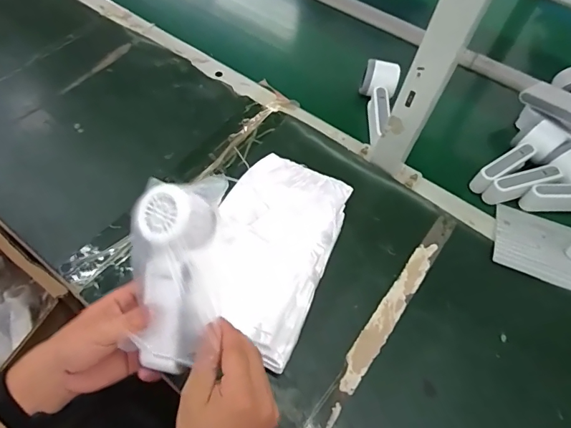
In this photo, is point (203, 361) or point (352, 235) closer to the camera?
point (203, 361)

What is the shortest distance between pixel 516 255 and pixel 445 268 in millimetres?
100

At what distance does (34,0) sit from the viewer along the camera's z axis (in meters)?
0.781

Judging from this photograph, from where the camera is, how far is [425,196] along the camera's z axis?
0.608m

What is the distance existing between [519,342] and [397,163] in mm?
274

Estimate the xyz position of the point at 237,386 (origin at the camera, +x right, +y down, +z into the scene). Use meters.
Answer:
(-0.038, 0.135, 0.317)

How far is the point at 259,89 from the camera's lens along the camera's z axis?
70.4cm

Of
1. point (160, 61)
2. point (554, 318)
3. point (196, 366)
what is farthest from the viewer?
point (160, 61)

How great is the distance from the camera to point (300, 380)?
0.460 m

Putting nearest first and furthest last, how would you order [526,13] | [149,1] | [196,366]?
[196,366] < [526,13] < [149,1]

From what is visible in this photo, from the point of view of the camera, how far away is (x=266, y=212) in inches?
19.56

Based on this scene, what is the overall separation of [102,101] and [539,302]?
2.291ft

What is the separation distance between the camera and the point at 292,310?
1.515ft

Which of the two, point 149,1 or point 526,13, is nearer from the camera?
point 526,13

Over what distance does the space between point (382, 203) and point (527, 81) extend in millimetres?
385

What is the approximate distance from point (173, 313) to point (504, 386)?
387 mm

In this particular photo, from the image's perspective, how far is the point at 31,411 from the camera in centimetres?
35.3

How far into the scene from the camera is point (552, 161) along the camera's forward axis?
629 mm

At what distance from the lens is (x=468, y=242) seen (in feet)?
1.886

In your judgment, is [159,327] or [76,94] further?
[76,94]

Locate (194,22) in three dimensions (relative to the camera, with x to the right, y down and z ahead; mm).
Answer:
(-511, -1070, 2249)

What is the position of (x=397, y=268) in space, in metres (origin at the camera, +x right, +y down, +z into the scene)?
(0.144, 0.071, 0.547)

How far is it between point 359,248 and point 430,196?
141 mm
